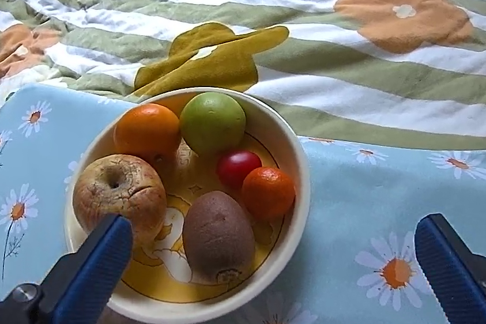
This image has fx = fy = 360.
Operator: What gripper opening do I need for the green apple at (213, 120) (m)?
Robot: Around 0.052 metres across.
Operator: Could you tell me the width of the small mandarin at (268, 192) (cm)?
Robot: Probably around 3.9 centimetres.
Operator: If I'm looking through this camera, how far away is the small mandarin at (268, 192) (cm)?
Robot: The depth is 23.8 centimetres.
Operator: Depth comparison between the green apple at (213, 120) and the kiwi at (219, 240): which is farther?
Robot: I think the green apple.
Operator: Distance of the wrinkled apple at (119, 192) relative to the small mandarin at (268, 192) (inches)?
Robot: Roughly 4.0 inches in a straight line.
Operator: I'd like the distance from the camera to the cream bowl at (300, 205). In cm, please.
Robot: Roughly 23.4 centimetres.
